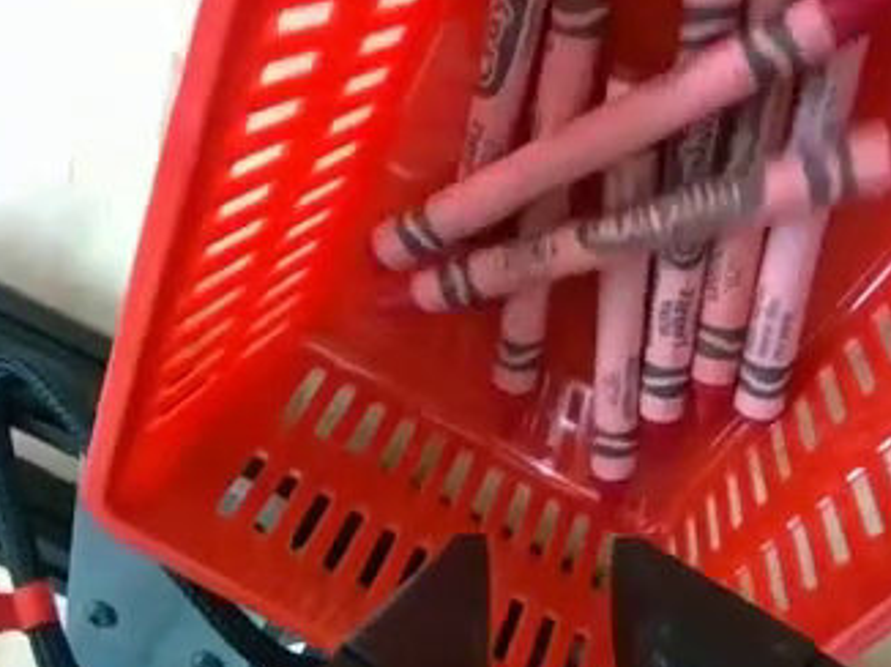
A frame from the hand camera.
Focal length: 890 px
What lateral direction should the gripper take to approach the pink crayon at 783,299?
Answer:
right
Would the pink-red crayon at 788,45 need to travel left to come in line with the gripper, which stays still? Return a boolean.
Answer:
true
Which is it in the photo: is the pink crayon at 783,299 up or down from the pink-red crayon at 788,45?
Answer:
down
